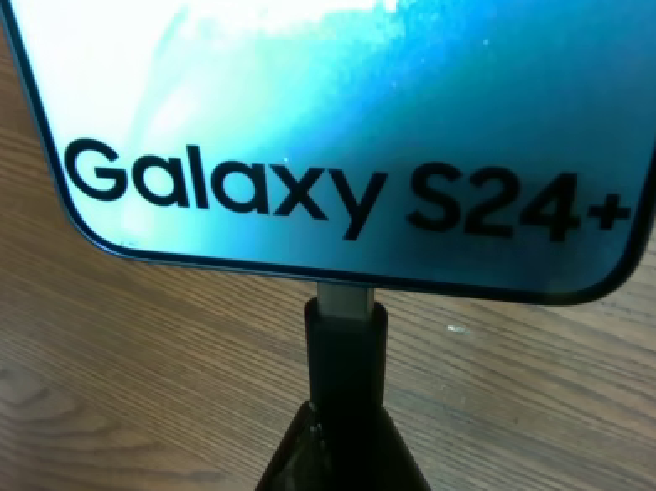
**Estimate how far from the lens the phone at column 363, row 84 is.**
57 mm

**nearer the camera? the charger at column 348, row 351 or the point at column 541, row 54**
The point at column 541, row 54

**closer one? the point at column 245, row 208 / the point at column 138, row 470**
The point at column 245, row 208

